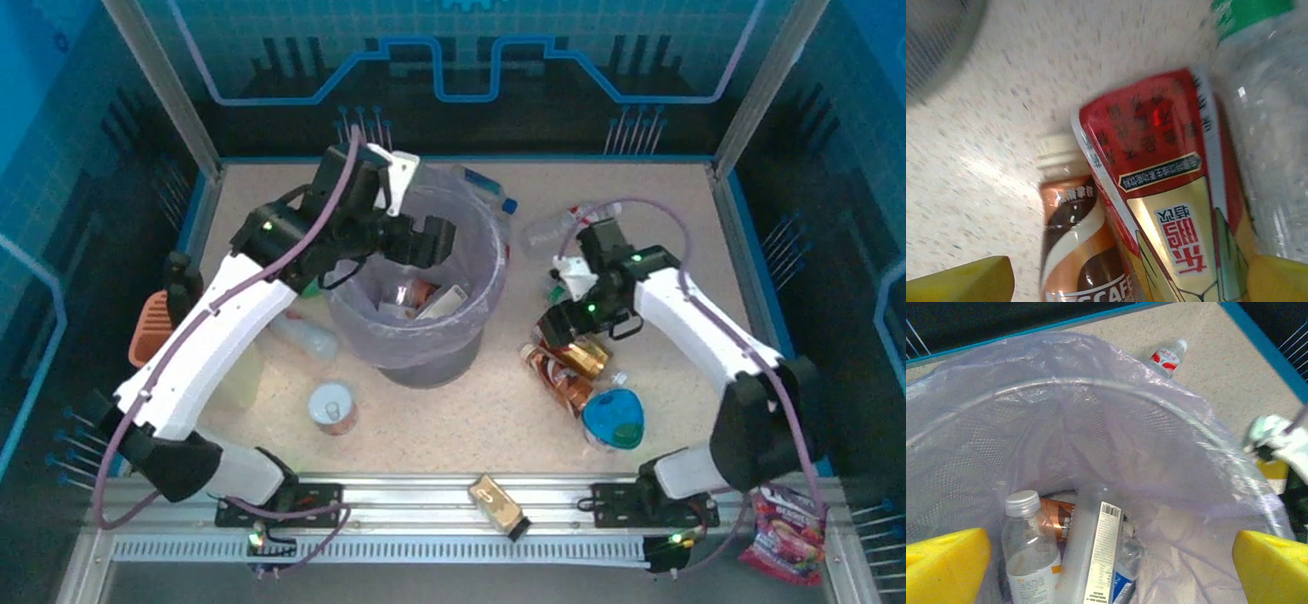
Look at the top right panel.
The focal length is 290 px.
Query: To get my fingers lined up with the brown Nescafe bottle near (1081, 278), which way and how far do I move sideways?
[a] right by 25 mm [b] left by 25 mm
Result: [b] left by 25 mm
Query: To get my fingers lined up with the red-gold bottle near (1173, 212), which way and how far do I move sideways (mm)?
Result: right by 19 mm
Query: To have my jaws aim straight at the brown Nescafe bottle near (1081, 278), which way in my camera view: up or down?
[a] up [b] down
Result: [b] down
